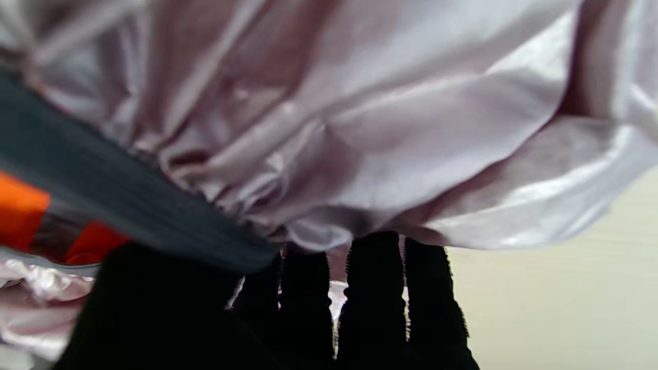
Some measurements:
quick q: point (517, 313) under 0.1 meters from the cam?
No.
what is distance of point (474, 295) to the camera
0.222 meters.
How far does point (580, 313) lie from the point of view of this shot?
0.230 meters.
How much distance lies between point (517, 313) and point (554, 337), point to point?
0.079 meters.
